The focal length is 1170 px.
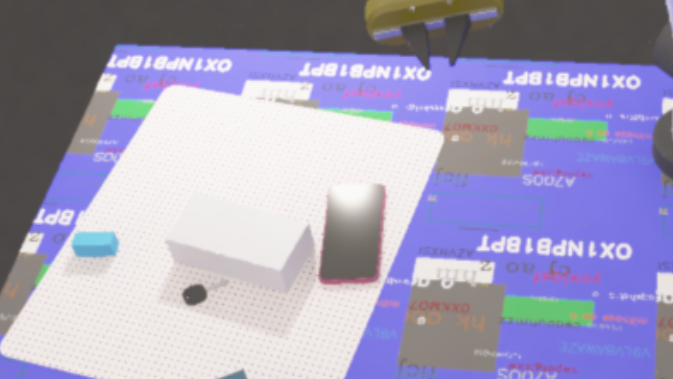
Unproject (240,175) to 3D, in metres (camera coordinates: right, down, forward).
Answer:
(-0.120, -0.017, 1.510)

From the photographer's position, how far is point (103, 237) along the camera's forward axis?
1.45 meters

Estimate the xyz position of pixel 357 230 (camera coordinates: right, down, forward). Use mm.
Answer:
(25, 49, 1411)

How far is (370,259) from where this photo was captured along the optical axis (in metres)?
1.38

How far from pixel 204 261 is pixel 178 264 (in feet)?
0.15

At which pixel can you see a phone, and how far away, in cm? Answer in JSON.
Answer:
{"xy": [353, 234], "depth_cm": 140.8}

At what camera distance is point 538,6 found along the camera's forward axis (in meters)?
2.90

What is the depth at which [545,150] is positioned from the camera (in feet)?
4.79

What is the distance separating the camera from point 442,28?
109.2 centimetres

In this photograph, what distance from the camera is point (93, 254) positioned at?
145.5 cm

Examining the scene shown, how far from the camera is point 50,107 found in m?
2.91

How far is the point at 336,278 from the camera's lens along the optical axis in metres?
1.37
